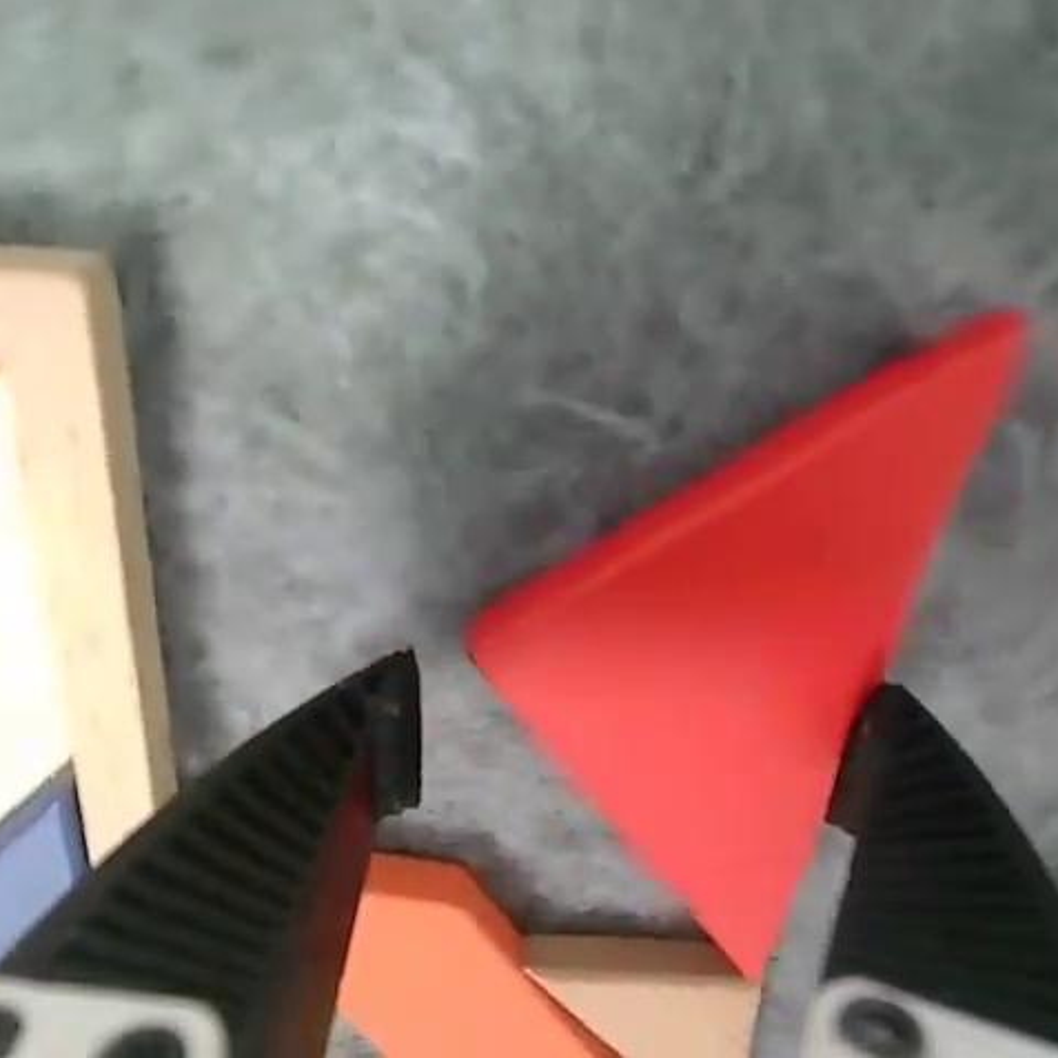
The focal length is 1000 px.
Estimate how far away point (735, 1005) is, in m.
0.144
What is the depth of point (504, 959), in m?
0.140
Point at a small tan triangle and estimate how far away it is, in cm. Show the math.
Position in the image: (657, 997)
Edge pixels: (551, 994), (757, 1002)
Apparent size = sqrt((757 - 551)^2 + (1002 - 994)^2) = 206 px
Physical size: about 3.0 cm
Distance = focal length * physical size / apparent size = 1000 * 3.0 / 206 = 14.6 cm
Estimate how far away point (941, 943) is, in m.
0.082
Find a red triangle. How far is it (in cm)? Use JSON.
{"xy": [690, 664], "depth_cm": 12.0}
